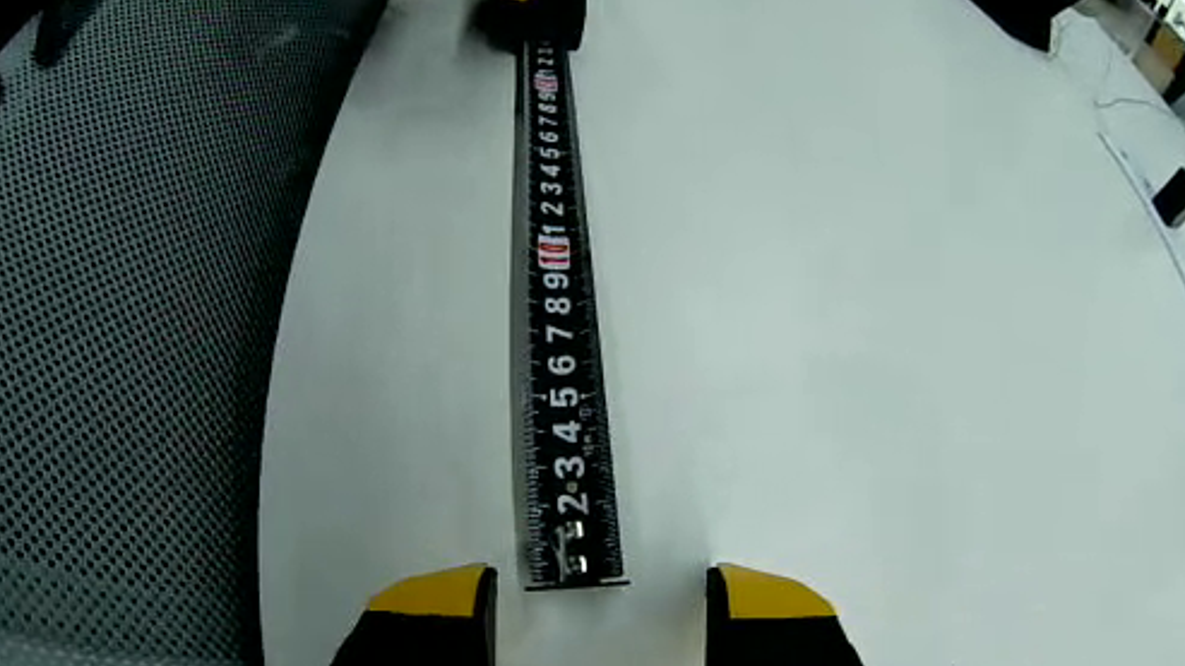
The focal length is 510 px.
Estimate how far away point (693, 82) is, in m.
0.227
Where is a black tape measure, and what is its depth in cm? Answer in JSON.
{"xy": [573, 537], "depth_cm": 12.0}
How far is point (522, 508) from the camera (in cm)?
13.4
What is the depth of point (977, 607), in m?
0.116
